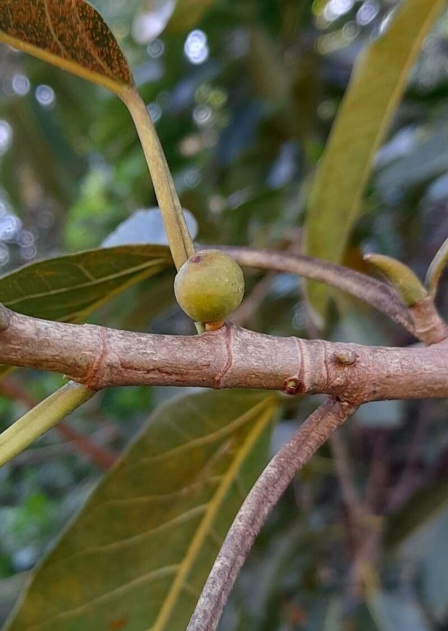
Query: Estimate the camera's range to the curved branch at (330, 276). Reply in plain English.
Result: Looking through the camera, the curved branch at (330, 276) is about 6.5 in away.
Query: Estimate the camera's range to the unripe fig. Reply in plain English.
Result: Looking through the camera, the unripe fig is about 5.0 in away.
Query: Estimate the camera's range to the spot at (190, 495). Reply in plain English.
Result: Looking through the camera, the spot at (190, 495) is about 7.9 in away.
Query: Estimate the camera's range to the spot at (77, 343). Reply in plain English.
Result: Looking through the camera, the spot at (77, 343) is about 4.8 in away.
